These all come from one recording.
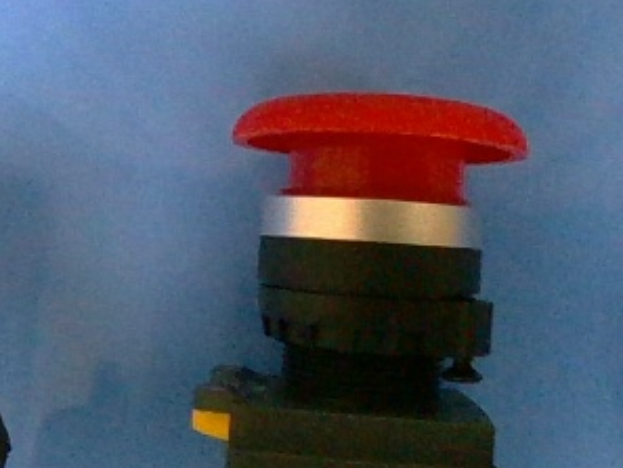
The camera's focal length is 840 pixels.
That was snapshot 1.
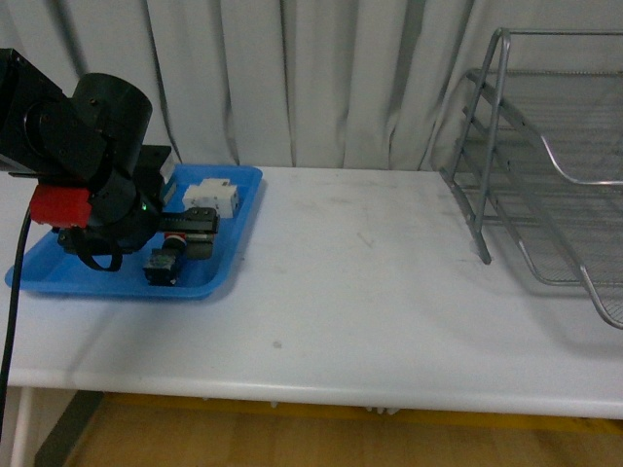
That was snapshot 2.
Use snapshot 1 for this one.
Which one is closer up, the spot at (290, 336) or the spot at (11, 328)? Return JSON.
{"result": "spot at (290, 336)"}
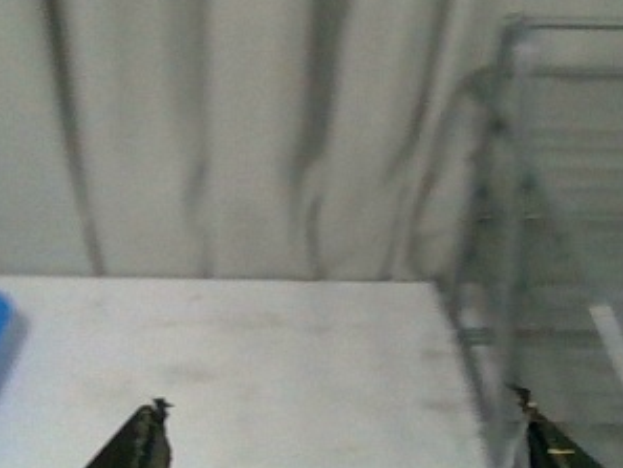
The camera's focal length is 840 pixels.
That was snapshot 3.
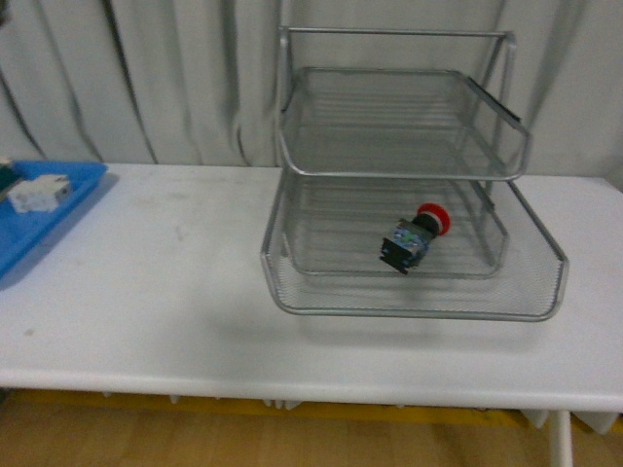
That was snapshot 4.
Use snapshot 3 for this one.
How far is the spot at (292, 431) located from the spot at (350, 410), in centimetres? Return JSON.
{"result_cm": 4.4}
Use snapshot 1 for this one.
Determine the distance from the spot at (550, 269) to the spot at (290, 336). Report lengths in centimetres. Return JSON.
{"result_cm": 5.0}
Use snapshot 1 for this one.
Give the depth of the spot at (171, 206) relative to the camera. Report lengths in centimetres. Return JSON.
{"result_cm": 13.1}
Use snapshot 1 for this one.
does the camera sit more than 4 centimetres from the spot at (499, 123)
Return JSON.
{"result": true}
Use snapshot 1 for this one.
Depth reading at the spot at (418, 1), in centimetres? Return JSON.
{"result_cm": 13.6}
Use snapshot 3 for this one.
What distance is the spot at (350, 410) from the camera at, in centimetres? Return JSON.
{"result_cm": 57.0}
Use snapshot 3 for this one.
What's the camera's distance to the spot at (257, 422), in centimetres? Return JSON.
{"result_cm": 55.7}
